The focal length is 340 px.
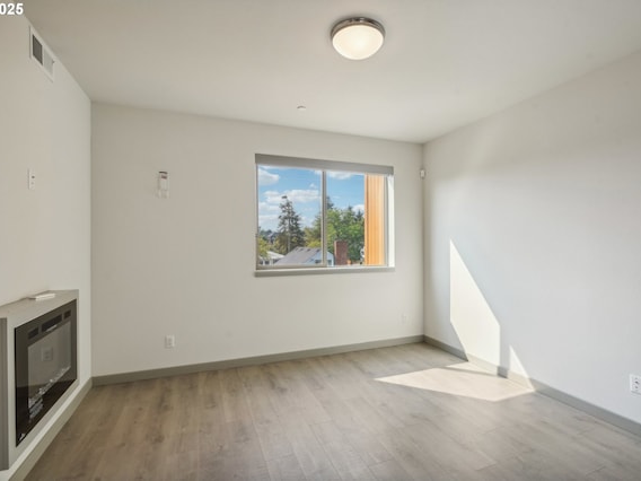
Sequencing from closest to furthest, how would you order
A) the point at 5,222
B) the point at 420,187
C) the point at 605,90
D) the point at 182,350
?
the point at 5,222 < the point at 605,90 < the point at 182,350 < the point at 420,187

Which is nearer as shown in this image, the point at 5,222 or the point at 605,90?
the point at 5,222

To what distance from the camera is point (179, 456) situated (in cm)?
214

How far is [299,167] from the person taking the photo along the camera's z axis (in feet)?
12.9

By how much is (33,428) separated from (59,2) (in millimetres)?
2278

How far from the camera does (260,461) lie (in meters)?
2.08

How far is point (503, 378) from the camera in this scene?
10.7ft

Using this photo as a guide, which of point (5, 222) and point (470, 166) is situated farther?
point (470, 166)

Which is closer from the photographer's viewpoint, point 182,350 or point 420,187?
point 182,350

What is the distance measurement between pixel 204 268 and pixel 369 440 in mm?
2255

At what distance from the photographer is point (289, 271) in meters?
3.84

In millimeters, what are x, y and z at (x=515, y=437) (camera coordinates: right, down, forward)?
(1334, 1346, 2254)

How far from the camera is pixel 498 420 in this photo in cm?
248

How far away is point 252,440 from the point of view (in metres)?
2.29

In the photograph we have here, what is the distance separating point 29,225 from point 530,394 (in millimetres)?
3971

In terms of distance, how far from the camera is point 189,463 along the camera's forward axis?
2.08 meters

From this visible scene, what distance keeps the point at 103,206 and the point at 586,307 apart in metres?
4.27

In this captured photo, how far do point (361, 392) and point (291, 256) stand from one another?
169 centimetres

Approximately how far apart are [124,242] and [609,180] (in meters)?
4.14

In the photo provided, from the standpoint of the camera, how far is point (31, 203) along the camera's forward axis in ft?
6.95

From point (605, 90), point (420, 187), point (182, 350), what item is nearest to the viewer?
point (605, 90)

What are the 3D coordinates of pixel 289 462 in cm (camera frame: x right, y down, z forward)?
(-19, 135, 206)

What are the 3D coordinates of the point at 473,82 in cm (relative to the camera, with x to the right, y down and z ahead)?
(128, -131, 276)
